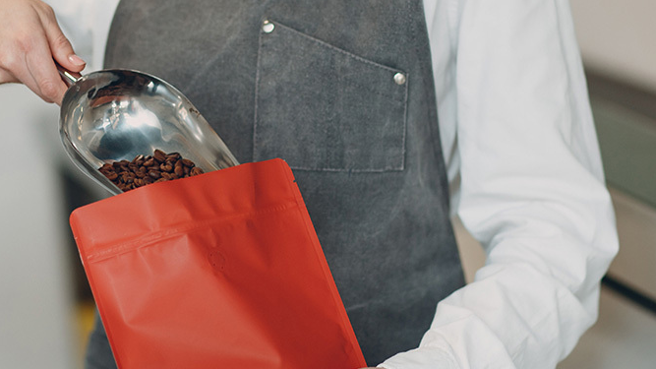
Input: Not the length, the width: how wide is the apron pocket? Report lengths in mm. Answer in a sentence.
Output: For the apron pocket, the width is 168 millimetres.
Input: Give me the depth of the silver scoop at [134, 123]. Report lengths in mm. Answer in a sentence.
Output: The distance between the camera and the silver scoop at [134, 123] comes out to 1012 millimetres.
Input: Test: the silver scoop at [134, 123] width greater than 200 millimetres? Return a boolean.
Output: False
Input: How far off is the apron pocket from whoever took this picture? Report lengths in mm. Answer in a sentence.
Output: From where the picture was taken, the apron pocket is about 1175 millimetres away.
